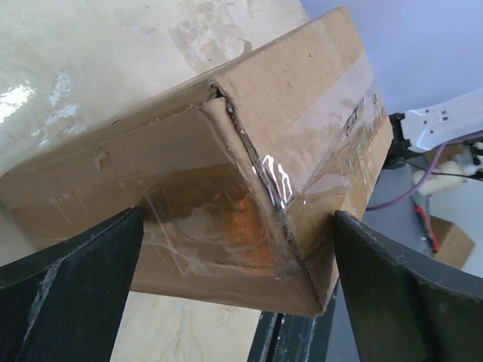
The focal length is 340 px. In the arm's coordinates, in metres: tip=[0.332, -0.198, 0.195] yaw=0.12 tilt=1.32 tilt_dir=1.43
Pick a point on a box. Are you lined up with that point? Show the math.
Box: pixel (240, 161)
Spot straight below the gripper: (235, 215)
Gap right in the picture ≈ -0.032 m
Gap up in the picture ≈ 0.007 m
Picture right, in the arm's axes = (cos(yaw), sin(yaw)) = (cos(0.12), sin(0.12)) = (0.993, 0.120)
Picture up, in the arm's axes = (-sin(yaw), cos(yaw)) = (-0.120, 0.993)
Move = gap right × picture right + gap up × picture up = -0.032 × (0.993, 0.120) + 0.007 × (-0.120, 0.993) = (-0.033, 0.003) m
Target = tip + move = (0.332, -0.198) + (-0.033, 0.003) = (0.299, -0.195) m
Distance to move = √((-0.033)² + 0.003²) = 0.033 m
Lined up (within 0.02 m)? 0.033 ≥ 0.02, so no
